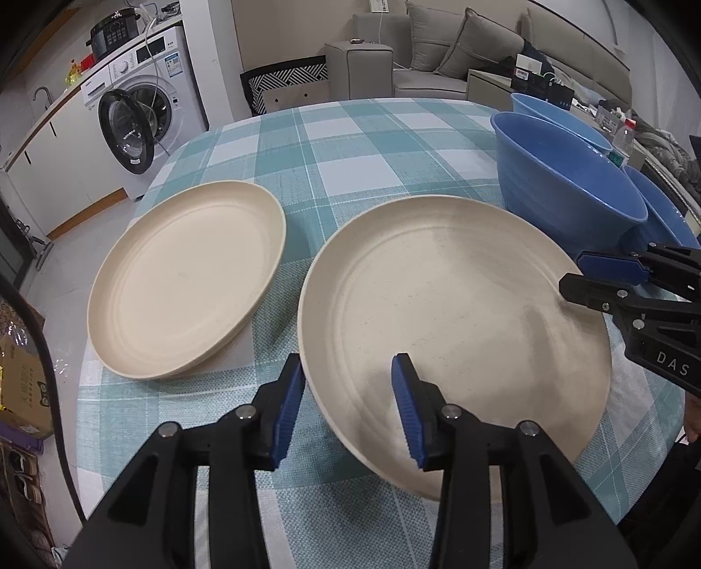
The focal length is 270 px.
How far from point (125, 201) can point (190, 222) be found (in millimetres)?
1644

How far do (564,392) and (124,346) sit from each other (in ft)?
1.020

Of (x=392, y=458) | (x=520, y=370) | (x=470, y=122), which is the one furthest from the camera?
(x=470, y=122)

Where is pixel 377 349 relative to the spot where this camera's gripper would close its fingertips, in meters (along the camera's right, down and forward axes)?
(0.016, -0.002, 0.014)

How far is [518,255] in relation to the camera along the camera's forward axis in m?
0.174

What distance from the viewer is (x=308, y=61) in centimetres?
118.6

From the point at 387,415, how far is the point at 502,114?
0.886 feet

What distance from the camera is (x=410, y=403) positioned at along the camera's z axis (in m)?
0.086

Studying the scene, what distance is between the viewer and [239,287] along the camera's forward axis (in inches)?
7.36

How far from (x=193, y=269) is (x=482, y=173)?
32.0 centimetres

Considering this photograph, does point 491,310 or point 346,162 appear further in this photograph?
point 346,162

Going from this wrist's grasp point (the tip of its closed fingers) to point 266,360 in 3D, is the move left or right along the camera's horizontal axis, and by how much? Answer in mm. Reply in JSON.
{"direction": "left", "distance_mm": 50}

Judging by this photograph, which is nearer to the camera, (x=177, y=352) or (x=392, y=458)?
(x=392, y=458)

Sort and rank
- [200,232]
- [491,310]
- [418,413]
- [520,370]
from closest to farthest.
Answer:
[418,413], [520,370], [491,310], [200,232]

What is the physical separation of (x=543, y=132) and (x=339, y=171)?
240 millimetres

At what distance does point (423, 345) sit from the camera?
0.146m

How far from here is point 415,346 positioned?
14.6 cm

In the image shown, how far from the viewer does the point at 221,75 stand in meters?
0.815

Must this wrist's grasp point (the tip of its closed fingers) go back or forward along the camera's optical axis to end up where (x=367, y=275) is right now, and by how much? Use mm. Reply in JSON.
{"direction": "forward", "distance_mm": 40}

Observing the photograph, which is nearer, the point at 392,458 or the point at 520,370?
the point at 392,458

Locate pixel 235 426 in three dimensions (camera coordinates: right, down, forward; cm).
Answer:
(-3.4, 4.0, 6.8)

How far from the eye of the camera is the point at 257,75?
119.1 cm

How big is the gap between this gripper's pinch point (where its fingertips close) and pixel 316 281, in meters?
0.046

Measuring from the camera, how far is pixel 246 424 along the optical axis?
0.229 feet

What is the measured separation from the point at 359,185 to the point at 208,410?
234 mm

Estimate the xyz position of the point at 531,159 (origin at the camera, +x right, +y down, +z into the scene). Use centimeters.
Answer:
(12.1, -8.7, 13.2)

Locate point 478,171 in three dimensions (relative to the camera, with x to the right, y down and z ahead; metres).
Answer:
(0.154, -0.142, 0.271)
